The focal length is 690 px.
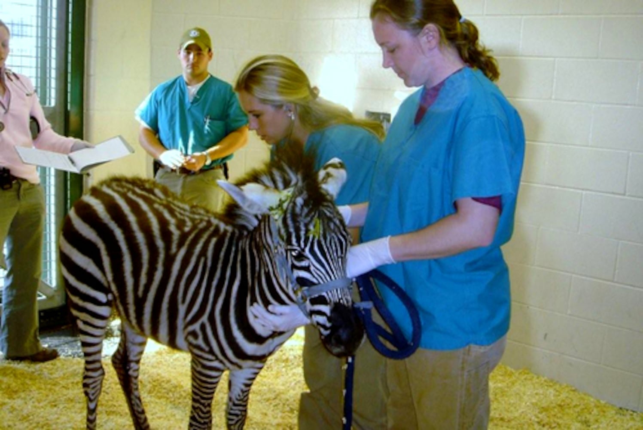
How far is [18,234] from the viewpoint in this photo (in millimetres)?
3896

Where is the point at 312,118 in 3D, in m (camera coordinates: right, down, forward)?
(-0.03, -0.36, 2.58)

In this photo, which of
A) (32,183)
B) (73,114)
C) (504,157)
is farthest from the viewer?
(73,114)

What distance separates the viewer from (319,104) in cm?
261

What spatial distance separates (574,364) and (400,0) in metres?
2.79

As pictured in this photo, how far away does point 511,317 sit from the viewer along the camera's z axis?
416cm

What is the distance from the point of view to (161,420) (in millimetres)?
3301

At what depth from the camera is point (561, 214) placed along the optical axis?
3.84m

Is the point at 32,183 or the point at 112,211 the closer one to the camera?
the point at 112,211

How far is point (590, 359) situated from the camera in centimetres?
382

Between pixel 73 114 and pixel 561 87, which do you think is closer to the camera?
pixel 561 87

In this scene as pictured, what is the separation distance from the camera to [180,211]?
2.70 metres

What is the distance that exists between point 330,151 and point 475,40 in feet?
2.40

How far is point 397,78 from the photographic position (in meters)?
4.45

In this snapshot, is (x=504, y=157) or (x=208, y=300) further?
(x=208, y=300)

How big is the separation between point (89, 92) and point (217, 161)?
0.98 meters

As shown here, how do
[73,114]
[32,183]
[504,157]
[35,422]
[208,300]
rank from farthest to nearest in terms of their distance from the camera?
[73,114]
[32,183]
[35,422]
[208,300]
[504,157]

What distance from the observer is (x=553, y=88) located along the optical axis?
12.4ft

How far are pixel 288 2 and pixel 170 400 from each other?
2.90 m

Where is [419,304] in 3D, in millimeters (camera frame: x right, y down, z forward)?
(267, 244, 1872)

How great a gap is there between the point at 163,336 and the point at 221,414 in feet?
3.25

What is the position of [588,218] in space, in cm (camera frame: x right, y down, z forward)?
(145, 2, 373)

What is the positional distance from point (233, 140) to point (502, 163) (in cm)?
297
